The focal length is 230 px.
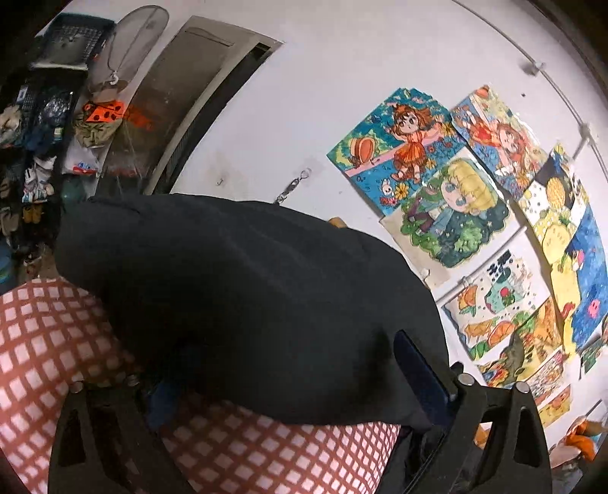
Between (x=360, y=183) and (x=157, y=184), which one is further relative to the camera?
(x=157, y=184)

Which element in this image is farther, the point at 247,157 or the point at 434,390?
the point at 247,157

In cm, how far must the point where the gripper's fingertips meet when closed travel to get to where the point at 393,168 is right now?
57.1

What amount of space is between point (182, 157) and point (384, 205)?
2.669 ft

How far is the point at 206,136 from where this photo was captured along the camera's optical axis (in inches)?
30.05

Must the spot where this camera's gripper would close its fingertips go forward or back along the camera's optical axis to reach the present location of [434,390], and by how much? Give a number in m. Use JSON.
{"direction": "back", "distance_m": 0.060}

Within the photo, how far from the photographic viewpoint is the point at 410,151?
52.5cm

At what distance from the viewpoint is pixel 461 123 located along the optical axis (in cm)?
44.0

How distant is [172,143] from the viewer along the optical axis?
0.793 meters

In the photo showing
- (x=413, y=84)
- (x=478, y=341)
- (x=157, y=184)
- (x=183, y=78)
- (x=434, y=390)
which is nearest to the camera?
(x=434, y=390)

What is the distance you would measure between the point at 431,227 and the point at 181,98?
39.96 inches

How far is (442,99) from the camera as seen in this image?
0.445 m

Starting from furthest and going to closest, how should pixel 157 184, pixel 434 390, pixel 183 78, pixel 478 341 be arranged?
1. pixel 157 184
2. pixel 183 78
3. pixel 478 341
4. pixel 434 390

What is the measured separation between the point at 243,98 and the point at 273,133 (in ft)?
0.706

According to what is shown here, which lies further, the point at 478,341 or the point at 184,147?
the point at 184,147

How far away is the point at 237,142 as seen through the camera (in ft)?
2.354

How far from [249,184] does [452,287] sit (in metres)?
0.699

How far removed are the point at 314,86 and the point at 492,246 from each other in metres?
0.708

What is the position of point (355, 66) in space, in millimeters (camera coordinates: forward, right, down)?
(514, 168, -608)

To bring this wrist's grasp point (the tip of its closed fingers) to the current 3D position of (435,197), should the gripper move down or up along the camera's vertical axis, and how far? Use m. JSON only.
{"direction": "up", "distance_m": 0.212}

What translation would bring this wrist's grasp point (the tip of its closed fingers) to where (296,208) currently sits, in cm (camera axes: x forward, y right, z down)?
(55.5, -1.0, -20.3)

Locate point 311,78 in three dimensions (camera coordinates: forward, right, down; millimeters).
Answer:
(574, 34, -590)

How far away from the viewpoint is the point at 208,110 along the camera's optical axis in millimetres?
711

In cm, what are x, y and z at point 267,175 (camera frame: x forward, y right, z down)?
(70.0, -10.4, -28.2)

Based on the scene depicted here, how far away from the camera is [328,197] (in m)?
0.641

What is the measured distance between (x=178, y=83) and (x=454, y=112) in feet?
3.321

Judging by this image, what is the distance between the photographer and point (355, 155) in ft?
1.921
